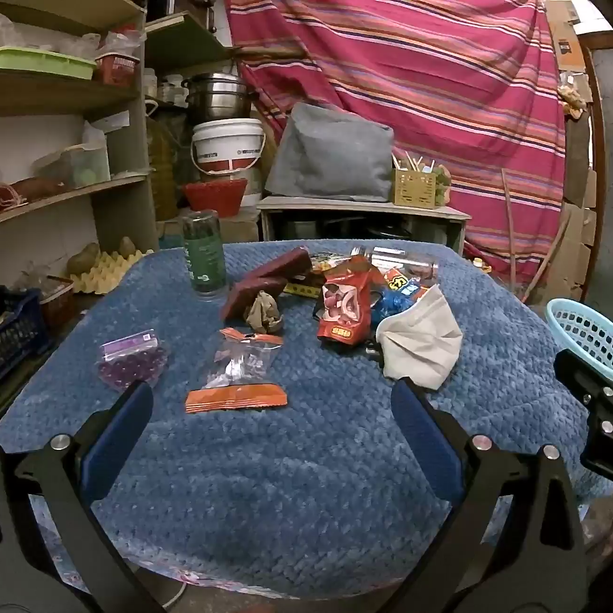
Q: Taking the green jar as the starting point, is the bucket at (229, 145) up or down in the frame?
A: up
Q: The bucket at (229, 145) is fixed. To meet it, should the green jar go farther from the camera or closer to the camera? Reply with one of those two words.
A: farther
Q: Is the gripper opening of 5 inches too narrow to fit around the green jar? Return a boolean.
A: false
